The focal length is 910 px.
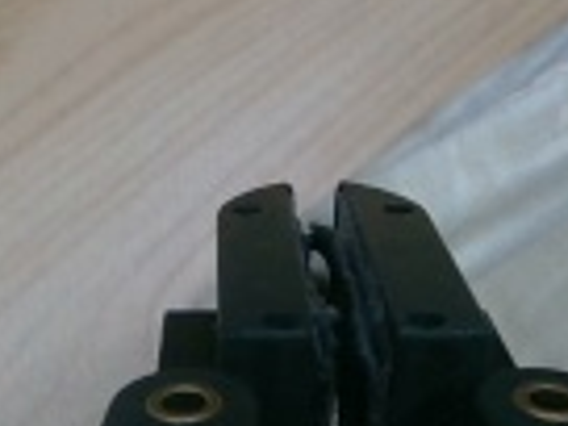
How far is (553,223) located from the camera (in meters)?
0.18

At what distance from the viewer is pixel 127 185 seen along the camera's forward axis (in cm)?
18.5

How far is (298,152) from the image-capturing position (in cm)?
19.0

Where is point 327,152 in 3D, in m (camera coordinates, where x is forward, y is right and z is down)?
(0.190, 0.009, -0.012)

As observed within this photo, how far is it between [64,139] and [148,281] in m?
0.04

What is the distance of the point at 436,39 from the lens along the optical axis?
0.21 metres

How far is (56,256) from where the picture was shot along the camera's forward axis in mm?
176

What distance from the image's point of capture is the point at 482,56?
8.05 inches

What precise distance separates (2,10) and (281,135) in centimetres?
7.0

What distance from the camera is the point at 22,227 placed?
0.18m

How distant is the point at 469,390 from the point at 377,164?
0.10 meters

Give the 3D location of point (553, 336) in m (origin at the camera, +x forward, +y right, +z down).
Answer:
(0.173, 0.051, 0.024)

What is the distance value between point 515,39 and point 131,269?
10.0 centimetres

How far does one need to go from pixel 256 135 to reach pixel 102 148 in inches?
1.27

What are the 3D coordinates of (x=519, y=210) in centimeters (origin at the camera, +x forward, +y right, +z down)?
(18.3, 4.7, 0.0)

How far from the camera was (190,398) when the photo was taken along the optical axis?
0.254ft

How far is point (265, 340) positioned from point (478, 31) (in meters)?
0.14

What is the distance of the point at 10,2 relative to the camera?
206 millimetres
